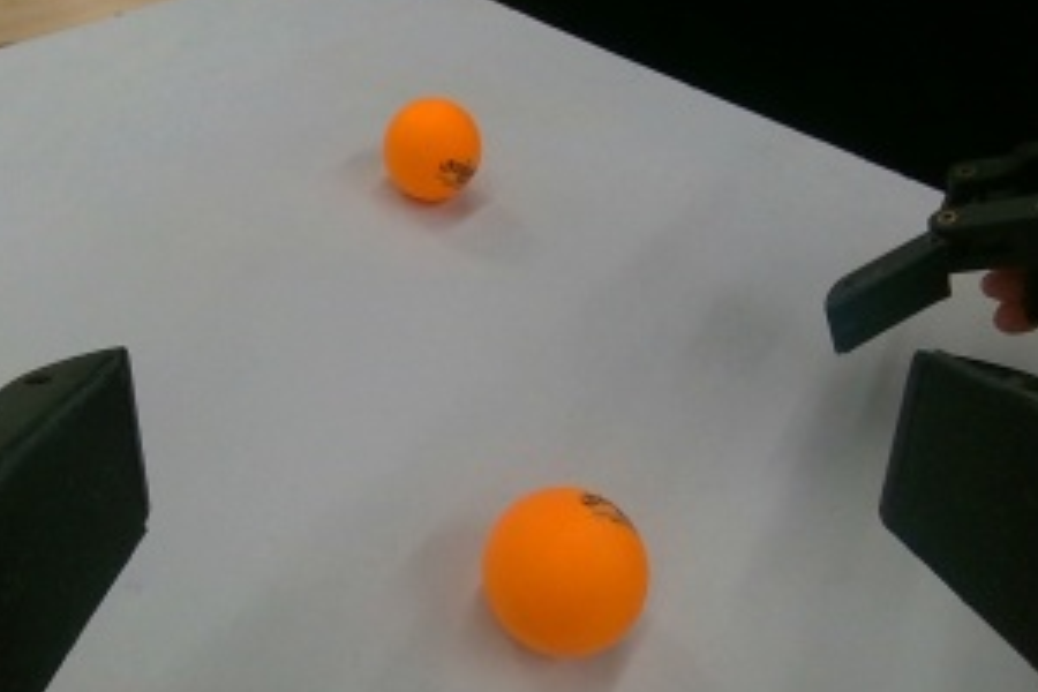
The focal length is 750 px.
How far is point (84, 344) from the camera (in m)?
0.23
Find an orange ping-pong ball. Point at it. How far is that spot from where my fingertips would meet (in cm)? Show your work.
Where the fingertips would meet: pixel (499, 376), depth ≈ 11.2 cm
Orange ping-pong ball: pixel (562, 551), depth ≈ 16.9 cm
Forward = object depth − fingertip depth = 16.9 − 11.2 = 5.7 cm
Right of the fingertips ≈ 1.9 cm
Down from the fingertips ≈ 4.0 cm
Total distance = √(forward² + right² + down²) = √(5.7² + 1.9² + 4.0²) = 7.2 cm
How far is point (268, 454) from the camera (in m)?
0.22
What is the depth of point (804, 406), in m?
0.27
